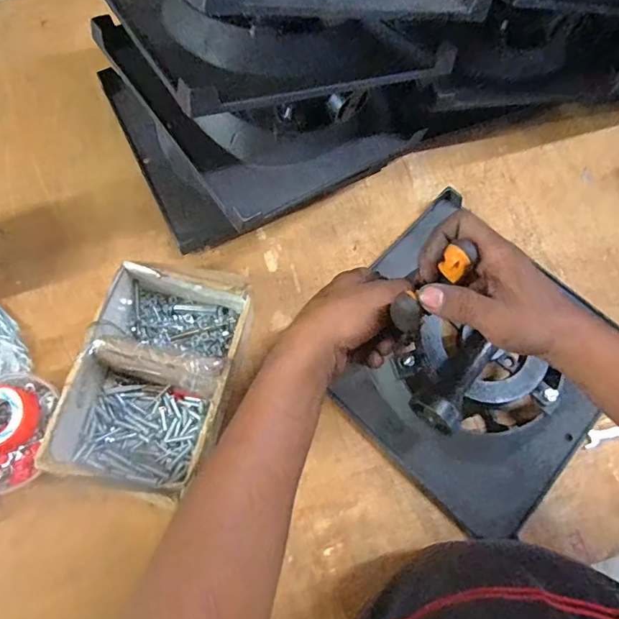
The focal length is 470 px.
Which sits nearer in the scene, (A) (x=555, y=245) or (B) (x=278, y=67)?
(B) (x=278, y=67)

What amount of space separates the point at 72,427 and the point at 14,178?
35.6 centimetres

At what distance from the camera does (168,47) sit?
17.78 inches

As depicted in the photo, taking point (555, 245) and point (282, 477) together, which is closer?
point (282, 477)

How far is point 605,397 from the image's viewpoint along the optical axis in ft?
1.116

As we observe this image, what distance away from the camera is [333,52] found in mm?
466

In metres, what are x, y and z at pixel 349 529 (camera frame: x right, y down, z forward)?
(0.041, 0.227, 0.500)

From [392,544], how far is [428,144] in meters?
0.495

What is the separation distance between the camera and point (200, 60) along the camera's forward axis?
0.441 metres

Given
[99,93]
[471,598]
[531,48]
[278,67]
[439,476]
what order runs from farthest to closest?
[99,93]
[531,48]
[439,476]
[278,67]
[471,598]

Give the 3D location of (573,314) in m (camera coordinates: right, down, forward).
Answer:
(0.182, 0.003, 0.332)

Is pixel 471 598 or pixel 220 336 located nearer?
pixel 471 598

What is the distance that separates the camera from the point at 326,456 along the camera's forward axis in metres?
0.524

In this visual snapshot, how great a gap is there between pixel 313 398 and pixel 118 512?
0.935 feet

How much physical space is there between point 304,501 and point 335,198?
0.369m

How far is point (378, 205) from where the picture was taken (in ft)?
2.059

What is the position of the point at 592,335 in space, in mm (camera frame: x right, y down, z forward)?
(190, 17, 325)

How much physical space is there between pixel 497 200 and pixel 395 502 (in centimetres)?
40.5

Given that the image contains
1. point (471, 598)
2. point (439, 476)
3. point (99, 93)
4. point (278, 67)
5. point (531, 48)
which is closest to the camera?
point (471, 598)

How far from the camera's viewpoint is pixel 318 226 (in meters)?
0.606

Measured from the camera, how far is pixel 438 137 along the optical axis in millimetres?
645

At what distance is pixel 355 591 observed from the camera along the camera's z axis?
0.479 meters

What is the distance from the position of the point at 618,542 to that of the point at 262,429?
43.7cm
